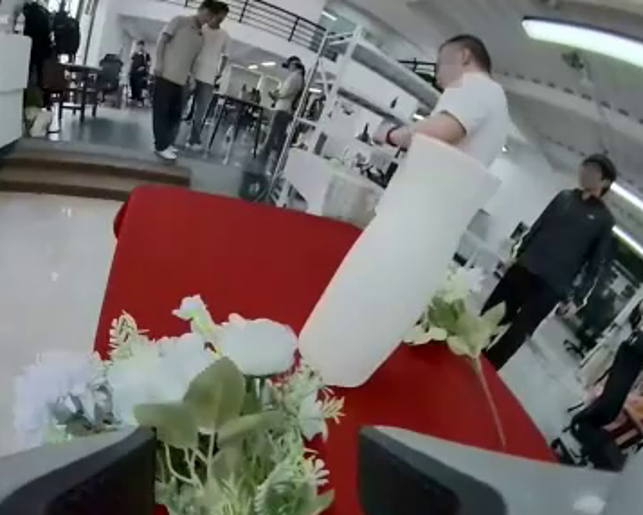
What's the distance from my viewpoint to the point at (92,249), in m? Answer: I'd estimate 1.346 meters.
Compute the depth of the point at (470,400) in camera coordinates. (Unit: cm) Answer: I'd estimate 35.2 centimeters.
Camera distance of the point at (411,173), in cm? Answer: 21.4 centimeters, roughly.
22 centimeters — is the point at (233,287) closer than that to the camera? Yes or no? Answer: no
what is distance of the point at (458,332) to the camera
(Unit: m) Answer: Depth: 0.381 meters.
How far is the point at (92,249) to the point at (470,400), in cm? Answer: Straight line: 193.9 centimeters.
